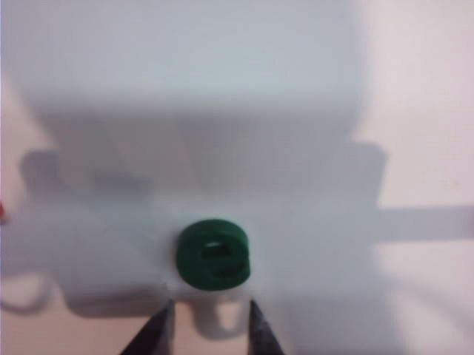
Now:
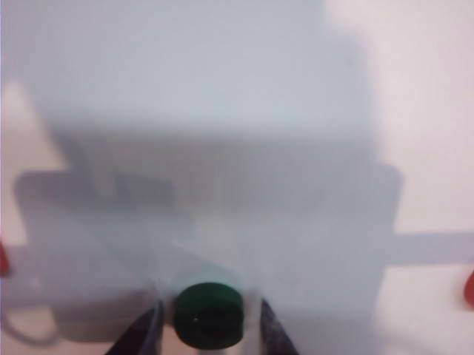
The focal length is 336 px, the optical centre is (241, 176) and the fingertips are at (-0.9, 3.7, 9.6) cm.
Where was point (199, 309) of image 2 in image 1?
[202, 244]
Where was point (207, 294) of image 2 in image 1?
[208, 230]
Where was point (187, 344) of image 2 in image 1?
[191, 287]
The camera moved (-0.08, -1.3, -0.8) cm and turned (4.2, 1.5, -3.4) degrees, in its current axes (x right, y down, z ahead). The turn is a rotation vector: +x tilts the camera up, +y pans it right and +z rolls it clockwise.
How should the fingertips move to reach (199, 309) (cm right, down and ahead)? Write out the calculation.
In image 1: (202, 244)
Lens distortion: small
Corrected for the turn = (202, 244) rotated by (-4.2, -1.5, 3.4) degrees = (187, 268)
Disparity in y = 268 - 309 = -41 px
Pixels from centre = 268 - 176 = 92 px
Depth = (focal length * move down - pixels from centre * move ahead) / disparity = (336 * (-1.3) - 92 * (-0.8)) / (-41) = (-436.8 - (-73.6)) / (-41) = -363.2 / (-41) = 8.9 cm
Right of the camera = (x - centre x) * depth / focal length = (199 - 241) * 8.9 / 336 = -1.1 cm
Down from the camera = (y - centre y) * depth / focal length = (309 - 176) * 8.9 / 336 = 3.5 cm
From the fingertips = (right, down, depth) - fingertips = (-1.1, 3.5, 8.9) - (-0.9, 3.7, 9.6) = (-0.2, -0.2, -0.7) cm
Would the fingertips close on that exact spot? yes
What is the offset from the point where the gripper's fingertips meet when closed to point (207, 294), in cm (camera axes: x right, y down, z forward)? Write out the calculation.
In image 1: (208, 230)
Lens distortion: small
Corrected for the turn = (208, 230) rotated by (-4.2, -1.5, 3.4) degrees = (195, 253)
Disparity in y = 253 - 294 = -41 px
Pixels from centre = 253 - 176 = 77 px
Depth = (focal length * move down - pixels from centre * move ahead) / disparity = (336 * (-1.3) - 77 * (-0.8)) / (-41) = (-436.8 - (-61.6)) / (-41) = -375.2 / (-41) = 9.2 cm
Right of the camera = (x - centre x) * depth / focal length = (207 - 241) * 9.2 / 336 = -0.9 cm
Down from the camera = (y - centre y) * depth / focal length = (294 - 176) * 9.2 / 336 = 3.2 cm
From the fingertips = (right, down, depth) - fingertips = (-0.9, 3.2, 9.2) - (-0.9, 3.7, 9.6) = (0.0, -0.5, -0.4) cm
Would the fingertips close on that exact spot? yes
